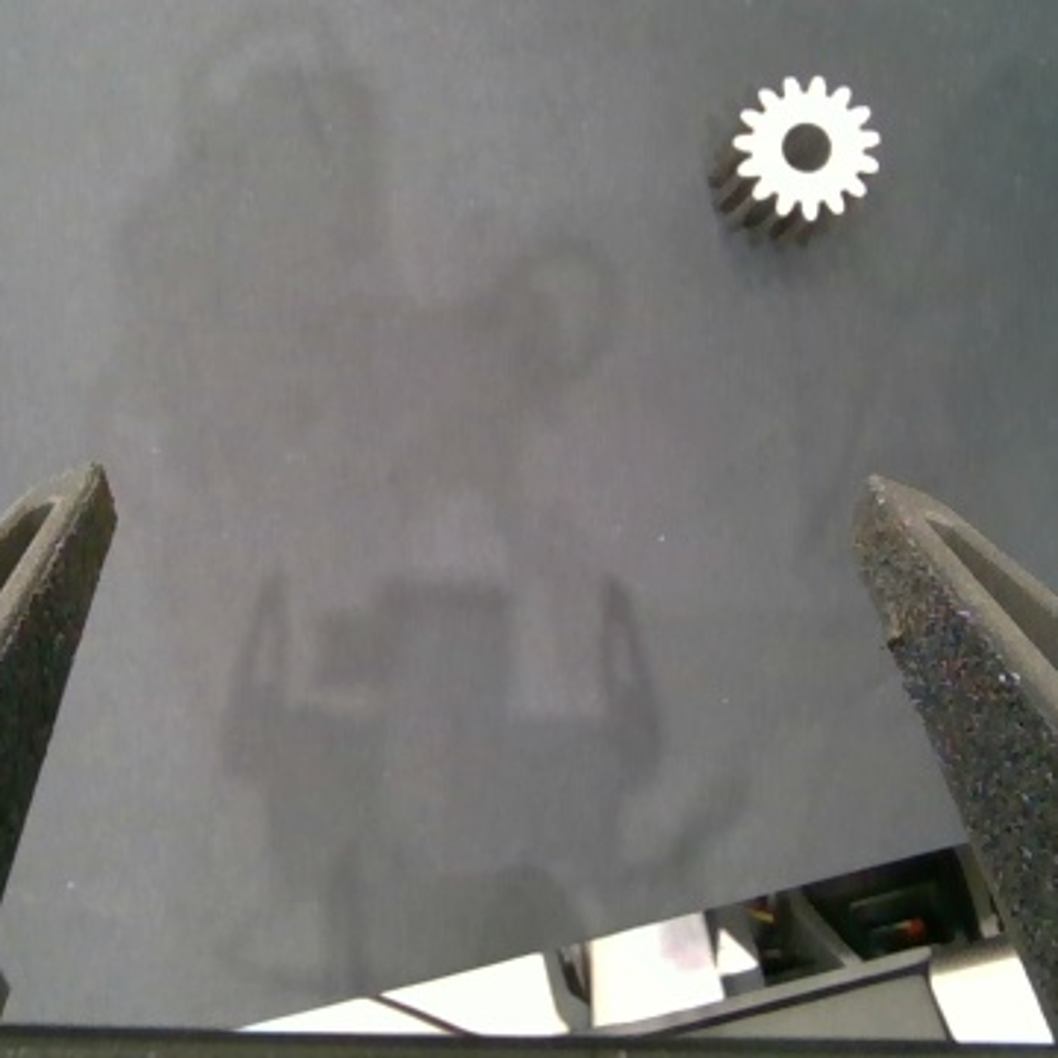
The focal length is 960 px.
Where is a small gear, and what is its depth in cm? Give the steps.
Pixel: (797, 160)
Opposite edges: (742, 132), (863, 192)
Span in pixels = √((863 − 742)² + (192 − 132)²) = 135 px
True span ≈ 4.0 cm
Depth = focal length × true span ÷ span in pixels = 960 × 4.0 ÷ 135 = 28.4 cm
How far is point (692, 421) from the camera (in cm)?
30.2
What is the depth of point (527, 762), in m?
0.298
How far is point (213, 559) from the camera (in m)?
0.300
